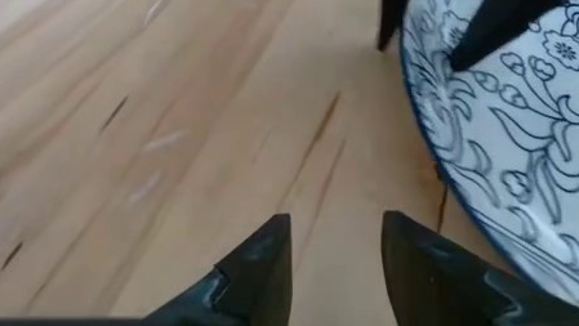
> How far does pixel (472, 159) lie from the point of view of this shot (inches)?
Close to 6.4 in.
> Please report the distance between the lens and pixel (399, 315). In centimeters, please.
That's 9.1 cm.
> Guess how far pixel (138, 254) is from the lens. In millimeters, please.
It's about 121 mm away.
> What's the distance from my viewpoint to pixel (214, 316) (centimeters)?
I'd estimate 5.9 cm.
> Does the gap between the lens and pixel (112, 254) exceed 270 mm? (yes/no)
no
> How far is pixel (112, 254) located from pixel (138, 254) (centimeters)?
Somewhere around 0.7 cm.
